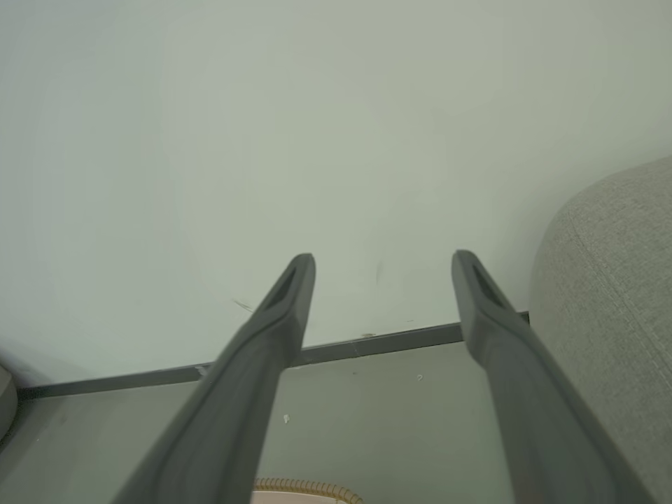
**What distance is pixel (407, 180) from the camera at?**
approx. 440 millimetres

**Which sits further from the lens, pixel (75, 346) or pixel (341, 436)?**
pixel (75, 346)

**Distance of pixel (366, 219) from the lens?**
approx. 490 millimetres

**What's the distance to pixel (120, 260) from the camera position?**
approx. 626 millimetres

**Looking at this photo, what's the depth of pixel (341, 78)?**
approx. 379 millimetres

